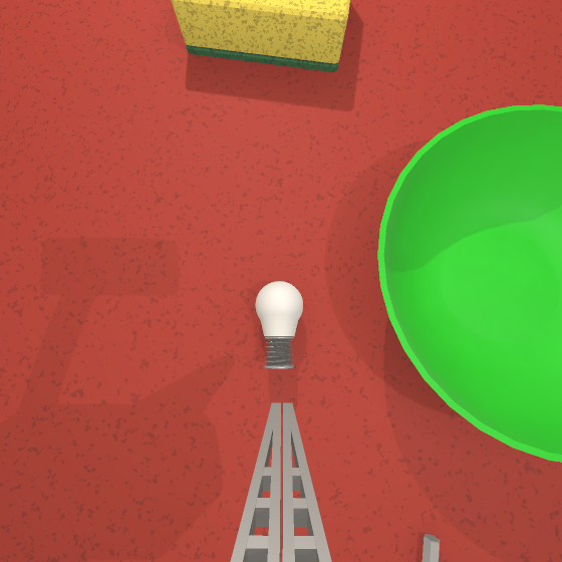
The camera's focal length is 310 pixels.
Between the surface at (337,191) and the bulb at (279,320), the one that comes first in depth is the bulb at (279,320).
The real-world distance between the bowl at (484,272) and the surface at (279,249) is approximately 128 mm.
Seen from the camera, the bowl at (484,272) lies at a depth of 194 mm.
